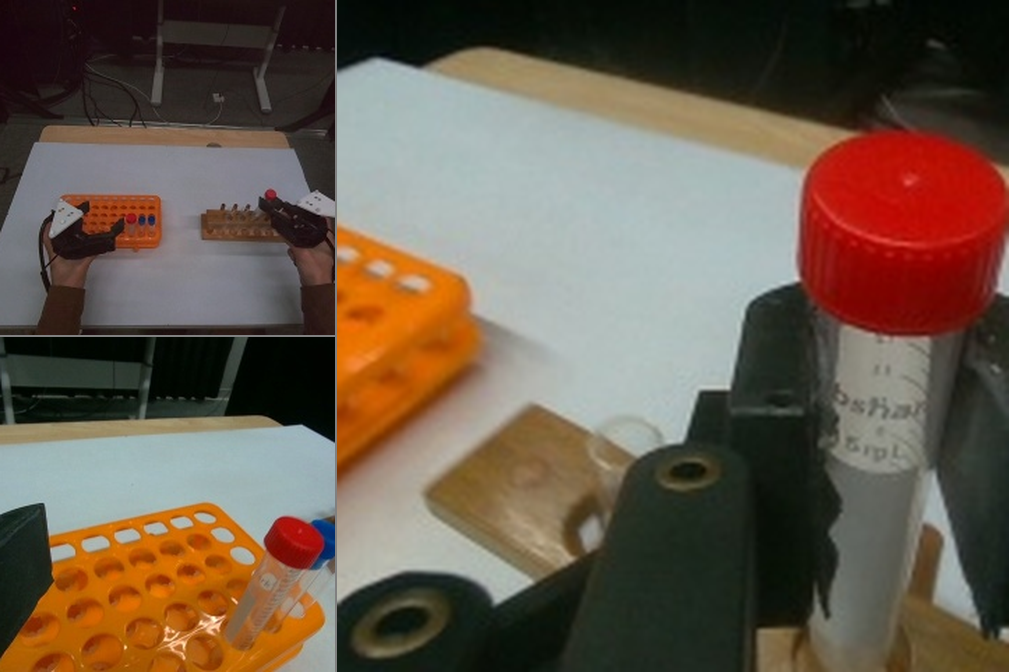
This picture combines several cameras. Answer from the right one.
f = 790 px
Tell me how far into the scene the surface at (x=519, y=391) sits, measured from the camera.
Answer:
35 centimetres
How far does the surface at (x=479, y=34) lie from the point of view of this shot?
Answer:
163 centimetres
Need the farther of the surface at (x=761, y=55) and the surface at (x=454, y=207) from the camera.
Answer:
The surface at (x=761, y=55)
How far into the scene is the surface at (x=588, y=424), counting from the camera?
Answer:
33 centimetres
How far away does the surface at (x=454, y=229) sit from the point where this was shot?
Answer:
46 centimetres
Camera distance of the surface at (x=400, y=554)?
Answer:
29 centimetres
